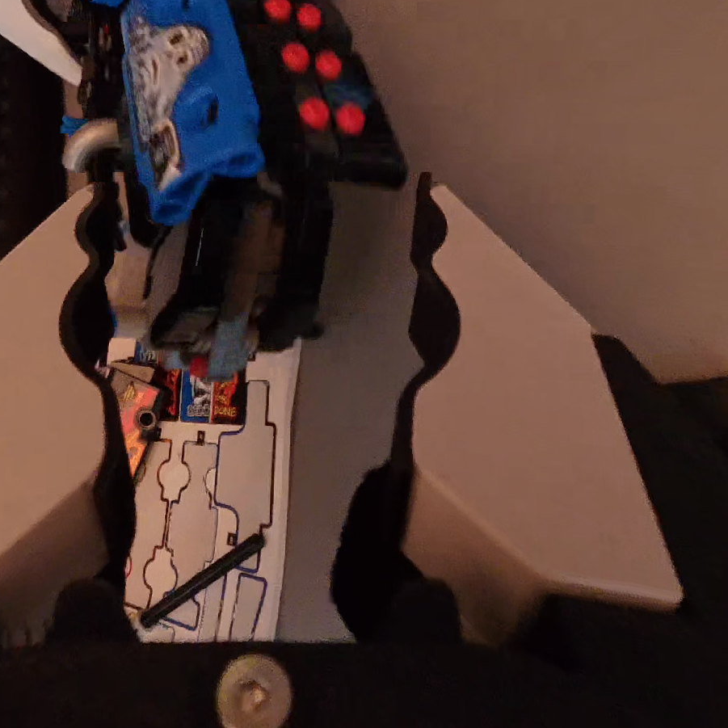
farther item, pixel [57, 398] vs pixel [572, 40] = pixel [572, 40]
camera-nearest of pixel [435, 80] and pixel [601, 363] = pixel [601, 363]
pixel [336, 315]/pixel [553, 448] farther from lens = pixel [336, 315]
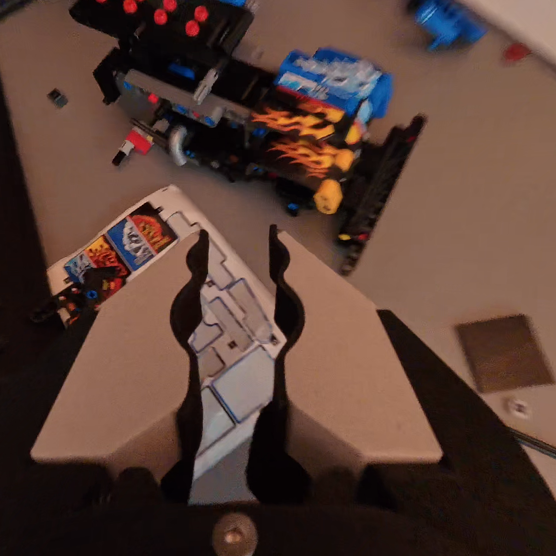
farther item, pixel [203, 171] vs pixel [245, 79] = pixel [203, 171]
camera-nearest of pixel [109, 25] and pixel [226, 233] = pixel [109, 25]
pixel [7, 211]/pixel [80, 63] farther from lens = pixel [80, 63]
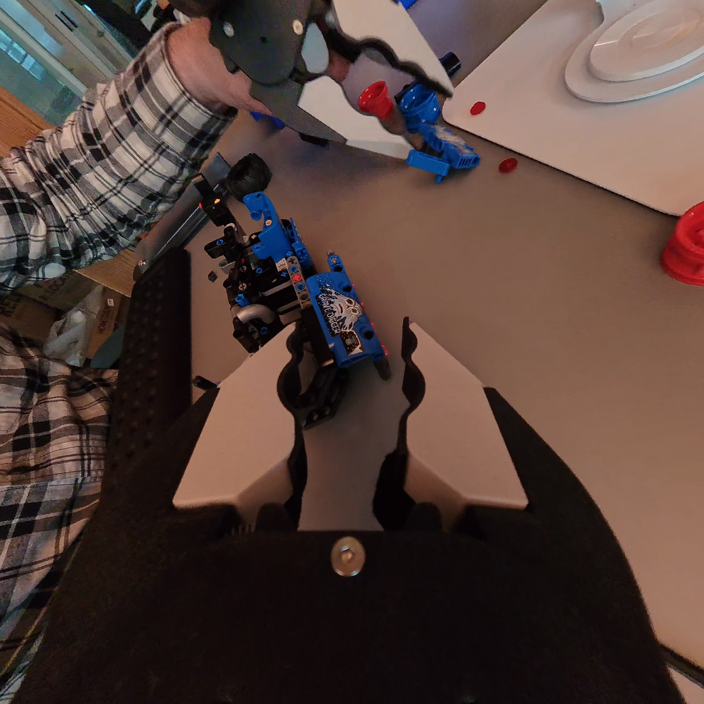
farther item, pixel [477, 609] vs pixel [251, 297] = pixel [251, 297]
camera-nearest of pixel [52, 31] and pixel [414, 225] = pixel [414, 225]
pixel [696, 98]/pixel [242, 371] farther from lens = pixel [696, 98]
